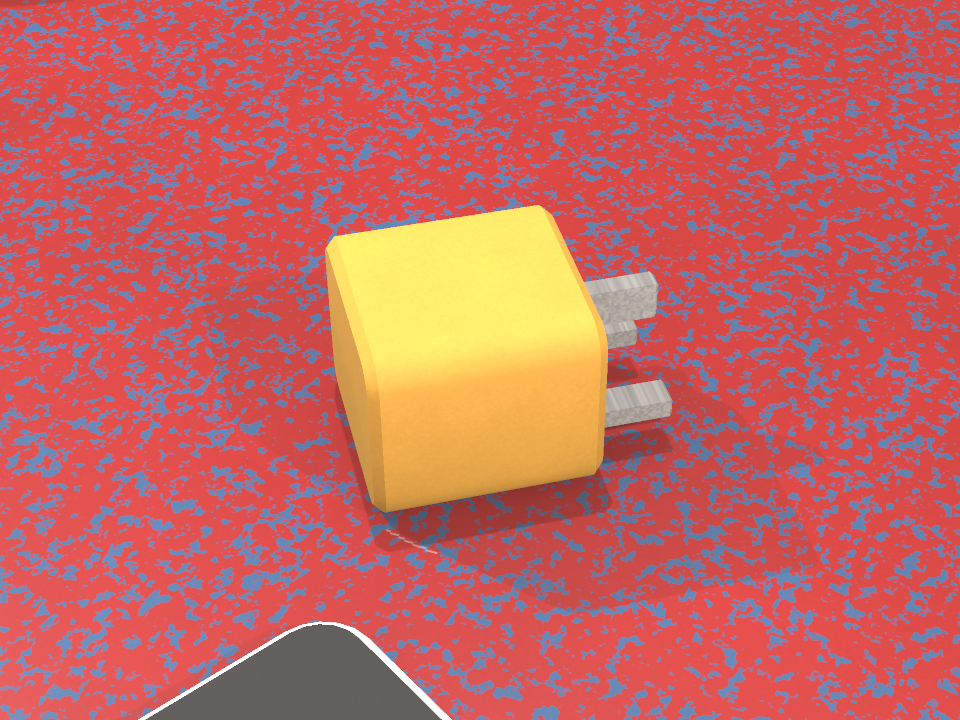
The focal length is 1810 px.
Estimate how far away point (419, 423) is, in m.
0.322
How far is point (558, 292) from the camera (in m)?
0.329
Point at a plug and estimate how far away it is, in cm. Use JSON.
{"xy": [479, 356], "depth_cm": 31.8}
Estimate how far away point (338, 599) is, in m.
0.324
